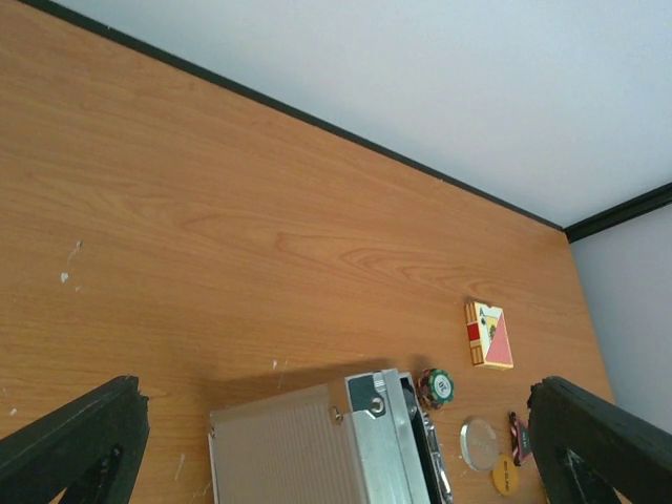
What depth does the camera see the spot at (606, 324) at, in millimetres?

842 mm

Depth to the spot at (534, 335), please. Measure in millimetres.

687 mm

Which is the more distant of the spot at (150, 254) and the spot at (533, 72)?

the spot at (533, 72)

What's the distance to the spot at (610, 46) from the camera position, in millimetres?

507 mm

